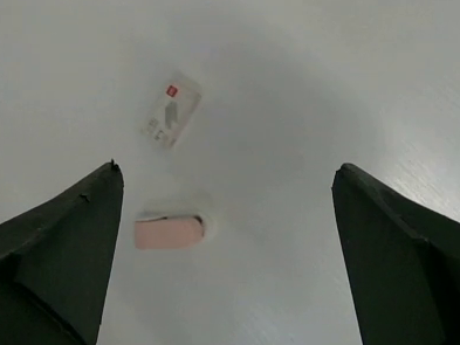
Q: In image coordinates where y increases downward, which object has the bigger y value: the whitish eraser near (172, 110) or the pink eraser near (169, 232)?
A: The pink eraser.
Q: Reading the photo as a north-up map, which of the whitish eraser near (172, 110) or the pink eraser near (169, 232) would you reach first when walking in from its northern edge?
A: The whitish eraser.
